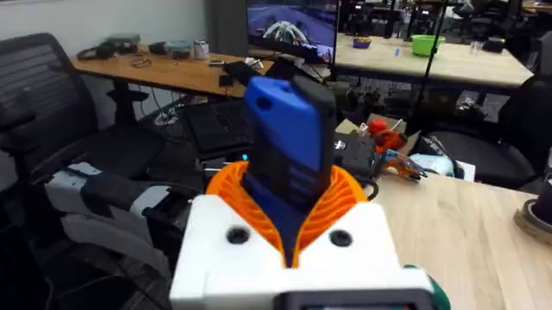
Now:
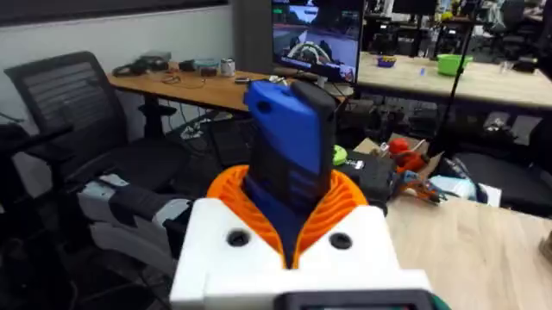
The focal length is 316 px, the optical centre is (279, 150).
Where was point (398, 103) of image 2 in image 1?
[373, 84]
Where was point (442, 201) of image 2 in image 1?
[423, 178]
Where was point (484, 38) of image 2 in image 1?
[453, 19]
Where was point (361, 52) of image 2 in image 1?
[338, 33]
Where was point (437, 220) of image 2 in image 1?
[418, 197]
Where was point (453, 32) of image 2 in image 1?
[426, 12]
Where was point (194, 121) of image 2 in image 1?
[168, 107]
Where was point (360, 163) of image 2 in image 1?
[341, 143]
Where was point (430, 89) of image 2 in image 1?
[405, 69]
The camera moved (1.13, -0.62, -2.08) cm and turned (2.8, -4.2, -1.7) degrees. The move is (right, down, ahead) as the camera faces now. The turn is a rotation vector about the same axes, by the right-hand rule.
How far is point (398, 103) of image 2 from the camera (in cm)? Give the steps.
In image 1: (373, 84)
Lens distortion: small
Without the rotation = (373, 84) rotated by (-2.8, 4.2, 1.7) degrees = (400, 102)
Disparity in x = 400 - 398 = 2 px, too small to triangulate
Estimated depth ~ 321.7 cm
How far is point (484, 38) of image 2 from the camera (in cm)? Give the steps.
In image 1: (453, 19)
Lens distortion: small
Without the rotation = (453, 19) rotated by (-2.8, 4.2, 1.7) degrees = (485, 37)
Disparity in x = 485 - 484 = 1 px, too small to triangulate
Estimated depth ~ 535.5 cm
